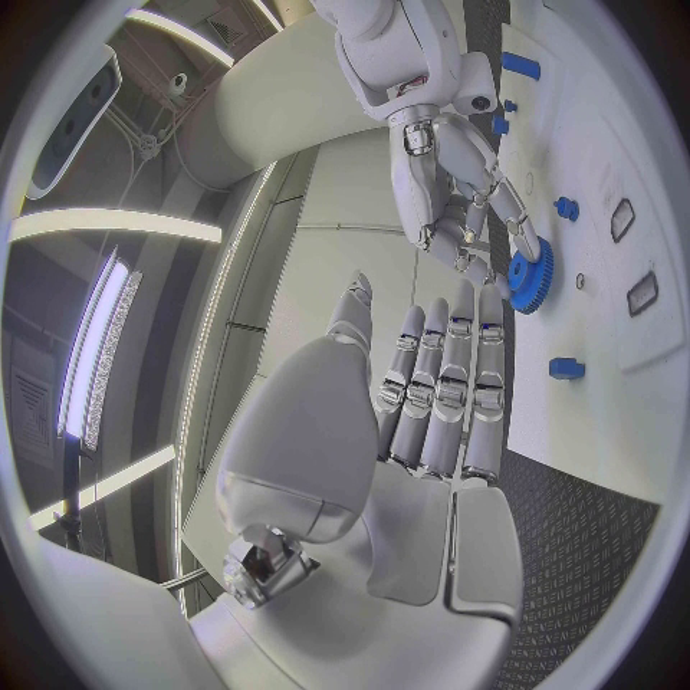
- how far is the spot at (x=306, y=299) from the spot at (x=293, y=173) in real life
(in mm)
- About 1778 mm.
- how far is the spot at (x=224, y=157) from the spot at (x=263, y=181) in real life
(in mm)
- About 541 mm.
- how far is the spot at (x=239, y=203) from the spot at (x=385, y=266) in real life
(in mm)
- About 1795 mm.
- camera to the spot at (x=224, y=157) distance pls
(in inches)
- Close to 53.7 in.
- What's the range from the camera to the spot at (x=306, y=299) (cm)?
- The camera is 118.8 cm from the spot at (x=306, y=299).
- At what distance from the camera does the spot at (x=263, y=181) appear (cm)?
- The camera is 184.6 cm from the spot at (x=263, y=181).
